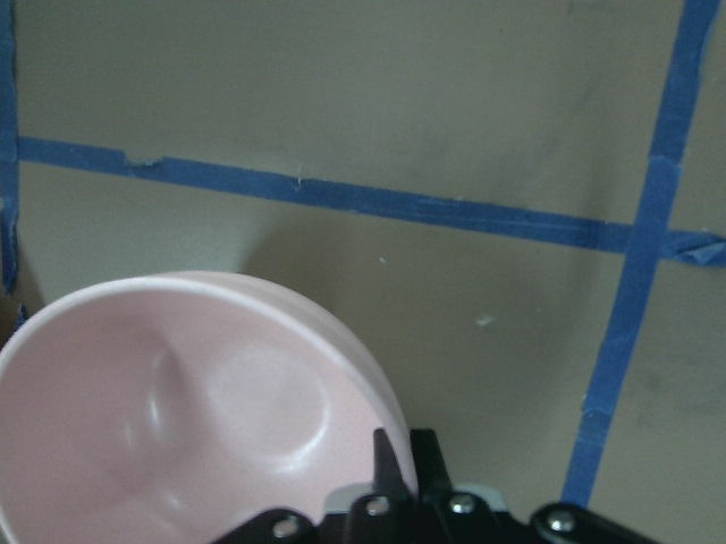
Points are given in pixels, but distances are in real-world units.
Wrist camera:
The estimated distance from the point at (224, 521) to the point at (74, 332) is 89 millimeters.
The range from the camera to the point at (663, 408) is 179 millimeters.
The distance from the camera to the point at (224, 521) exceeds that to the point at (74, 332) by 38 millimeters.
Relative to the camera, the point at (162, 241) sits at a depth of 206 millimeters.
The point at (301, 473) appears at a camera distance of 197 millimeters.
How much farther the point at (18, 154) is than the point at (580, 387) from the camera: 29 millimeters.
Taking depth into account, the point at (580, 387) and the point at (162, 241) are 164 millimeters apart.
